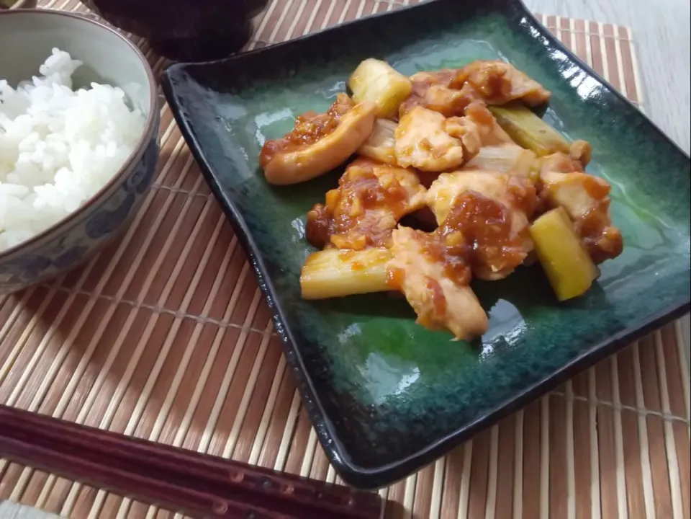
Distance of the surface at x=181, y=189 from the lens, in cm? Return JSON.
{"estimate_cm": 39.4}
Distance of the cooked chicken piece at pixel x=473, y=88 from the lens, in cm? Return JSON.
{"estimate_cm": 39.6}
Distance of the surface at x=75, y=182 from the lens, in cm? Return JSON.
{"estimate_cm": 33.9}
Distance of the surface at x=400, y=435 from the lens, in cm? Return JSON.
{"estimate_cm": 30.7}
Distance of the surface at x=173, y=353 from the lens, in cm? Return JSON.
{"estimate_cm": 34.3}
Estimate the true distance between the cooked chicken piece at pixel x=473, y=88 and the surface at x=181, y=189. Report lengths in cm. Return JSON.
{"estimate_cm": 14.2}
